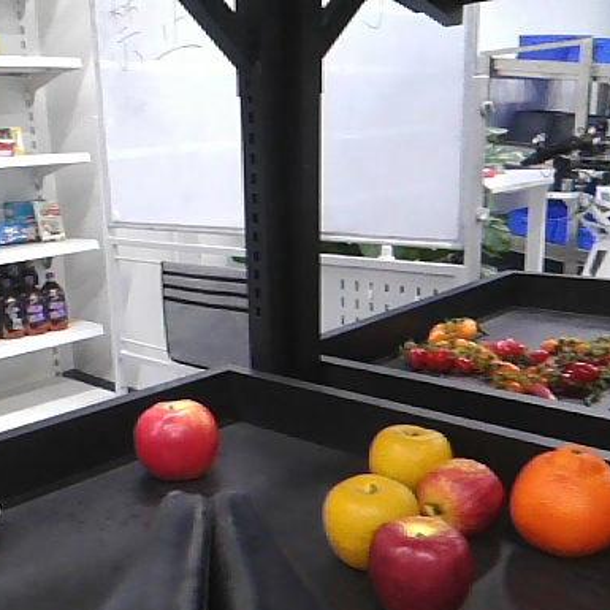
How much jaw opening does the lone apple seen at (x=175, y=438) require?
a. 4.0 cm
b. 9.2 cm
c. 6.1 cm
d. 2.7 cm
b
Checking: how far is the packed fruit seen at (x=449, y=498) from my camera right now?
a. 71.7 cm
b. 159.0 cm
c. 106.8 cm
a
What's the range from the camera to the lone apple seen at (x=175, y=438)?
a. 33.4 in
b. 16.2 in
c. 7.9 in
a
